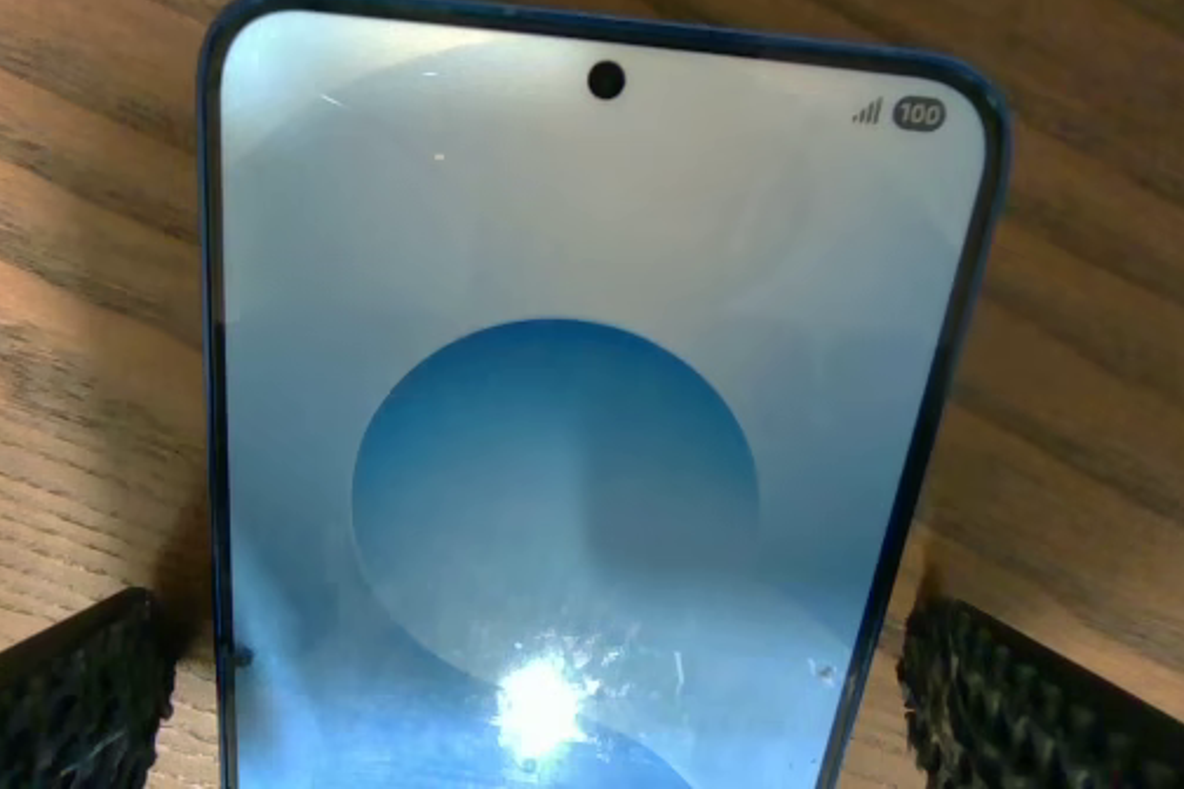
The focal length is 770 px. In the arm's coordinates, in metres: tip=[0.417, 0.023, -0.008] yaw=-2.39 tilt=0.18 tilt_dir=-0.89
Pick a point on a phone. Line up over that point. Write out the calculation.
Phone: at (595, 235)
Going straight down, the gripper lands at: (538, 637)
Gap right in the image ~ 0.005 m
Gap up in the image ~ 0.051 m
Image right, in the arm's axes = (cos(yaw), sin(yaw)) = (cos(-2.39), sin(-2.39)) = (-0.731, -0.683)
Image up, in the arm's axes = (-sin(yaw), cos(yaw)) = (0.683, -0.731)
Move = gap right * image right + gap up * image up = 0.005 * (-0.731, -0.683) + 0.051 * (0.683, -0.731) = (0.031, -0.041) m
Goal = tip + move = (0.417, 0.023) + (0.031, -0.041) = (0.448, -0.018) m
Length of the move = sqrt(0.031**2 + (-0.041)**2) = 0.051 m
Lined up before the move (within 0.02 m)? 0.051 >= 0.02, so no
